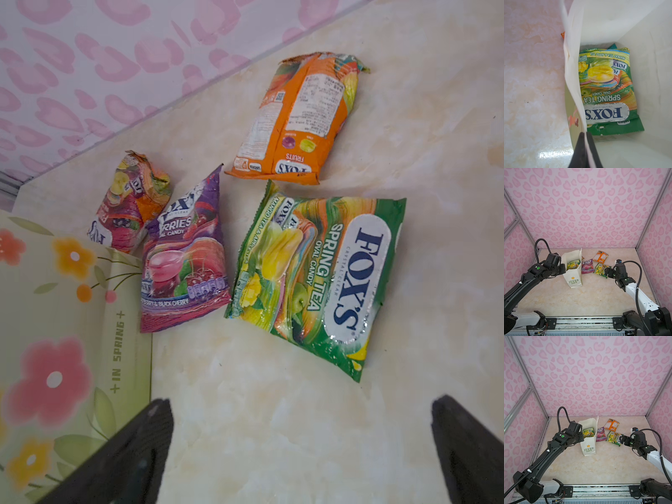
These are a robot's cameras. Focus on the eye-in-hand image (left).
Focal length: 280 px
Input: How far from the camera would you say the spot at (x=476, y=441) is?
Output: ~6.3 cm
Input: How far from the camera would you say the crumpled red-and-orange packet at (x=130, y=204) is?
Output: ~39.1 cm
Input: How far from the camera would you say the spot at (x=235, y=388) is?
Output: ~27.3 cm
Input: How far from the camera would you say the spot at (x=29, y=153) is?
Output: ~69.7 cm
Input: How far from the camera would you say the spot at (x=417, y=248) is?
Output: ~21.7 cm
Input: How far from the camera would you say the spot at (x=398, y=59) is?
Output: ~28.1 cm
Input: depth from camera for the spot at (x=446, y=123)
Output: ~23.2 cm
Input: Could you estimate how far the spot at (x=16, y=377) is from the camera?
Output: ~23.8 cm
